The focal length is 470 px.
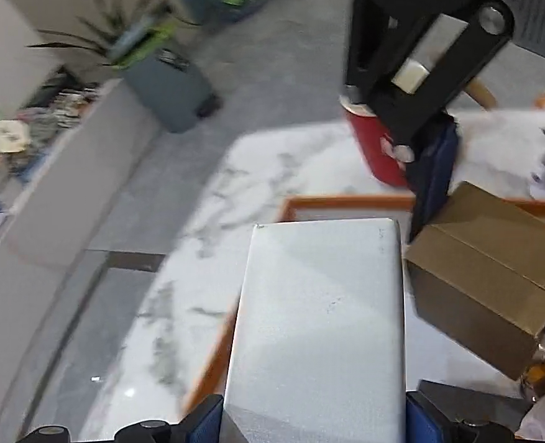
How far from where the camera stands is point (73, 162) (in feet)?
5.002

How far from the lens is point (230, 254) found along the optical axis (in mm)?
454

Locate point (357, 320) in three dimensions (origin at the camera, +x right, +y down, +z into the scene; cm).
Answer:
(2.7, 3.1, 14.1)

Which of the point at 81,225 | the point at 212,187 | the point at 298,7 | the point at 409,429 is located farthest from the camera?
the point at 298,7

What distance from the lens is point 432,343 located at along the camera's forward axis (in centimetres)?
28.1

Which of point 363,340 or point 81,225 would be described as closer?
point 363,340

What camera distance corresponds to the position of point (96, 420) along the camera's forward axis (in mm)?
408

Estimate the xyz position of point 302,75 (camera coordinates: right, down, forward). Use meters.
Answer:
(0.095, -0.500, 1.527)

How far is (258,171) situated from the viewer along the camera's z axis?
1.707 feet

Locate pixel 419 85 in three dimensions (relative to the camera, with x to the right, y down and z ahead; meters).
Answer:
(0.044, -0.043, 0.134)

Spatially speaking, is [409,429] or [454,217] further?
[454,217]

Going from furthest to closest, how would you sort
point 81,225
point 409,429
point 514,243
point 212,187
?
point 81,225, point 212,187, point 514,243, point 409,429

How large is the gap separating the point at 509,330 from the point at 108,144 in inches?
65.73

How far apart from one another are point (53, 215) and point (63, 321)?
1.201 ft

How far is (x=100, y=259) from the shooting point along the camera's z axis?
1458 millimetres

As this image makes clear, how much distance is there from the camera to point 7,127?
1498mm

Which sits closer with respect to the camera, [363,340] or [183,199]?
[363,340]

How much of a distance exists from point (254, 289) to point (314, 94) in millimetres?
1324

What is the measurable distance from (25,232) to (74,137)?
373 millimetres

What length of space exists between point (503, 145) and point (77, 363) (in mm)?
1207

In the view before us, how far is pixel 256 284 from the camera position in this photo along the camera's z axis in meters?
0.154

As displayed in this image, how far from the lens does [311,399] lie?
127 mm

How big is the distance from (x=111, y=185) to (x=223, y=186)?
4.048 ft
